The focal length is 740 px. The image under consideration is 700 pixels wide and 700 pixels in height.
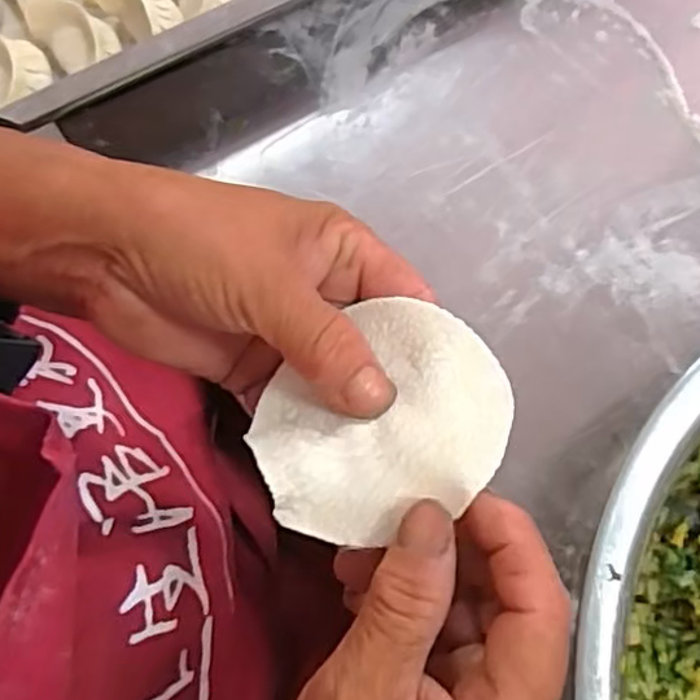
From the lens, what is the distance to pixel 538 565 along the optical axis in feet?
0.67

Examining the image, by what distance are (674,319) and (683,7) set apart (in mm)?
179

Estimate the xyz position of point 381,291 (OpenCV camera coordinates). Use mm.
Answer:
(11, -21, 241)

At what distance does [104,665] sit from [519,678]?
0.15m

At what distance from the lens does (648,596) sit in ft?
0.92

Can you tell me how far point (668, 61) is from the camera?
14.41 inches

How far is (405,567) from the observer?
20.5cm

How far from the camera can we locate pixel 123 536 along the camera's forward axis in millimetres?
294

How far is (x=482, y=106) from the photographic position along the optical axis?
0.37m

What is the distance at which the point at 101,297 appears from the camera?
232 mm

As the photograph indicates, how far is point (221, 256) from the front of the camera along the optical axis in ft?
0.71

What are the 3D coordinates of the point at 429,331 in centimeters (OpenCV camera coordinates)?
(2.6, -0.7, 23.4)

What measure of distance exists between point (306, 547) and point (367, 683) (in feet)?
0.62

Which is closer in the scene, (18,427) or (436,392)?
(18,427)

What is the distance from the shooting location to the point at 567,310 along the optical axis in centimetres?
33.8

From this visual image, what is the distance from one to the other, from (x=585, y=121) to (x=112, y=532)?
28.4cm

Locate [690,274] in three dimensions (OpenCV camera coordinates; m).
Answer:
(0.163, -0.038, 0.340)

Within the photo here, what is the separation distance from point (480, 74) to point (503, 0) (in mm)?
51

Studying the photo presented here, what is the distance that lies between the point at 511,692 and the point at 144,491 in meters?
0.15
